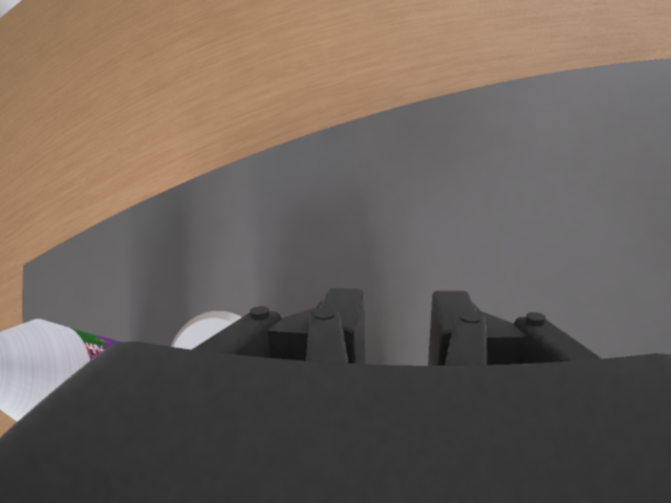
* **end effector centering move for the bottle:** Left 17.8 cm, down 3.1 cm.
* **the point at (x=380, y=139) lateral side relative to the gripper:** Left.
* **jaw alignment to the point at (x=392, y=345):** Left 0.5 cm, down 9.0 cm.
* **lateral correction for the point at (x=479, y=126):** Right.
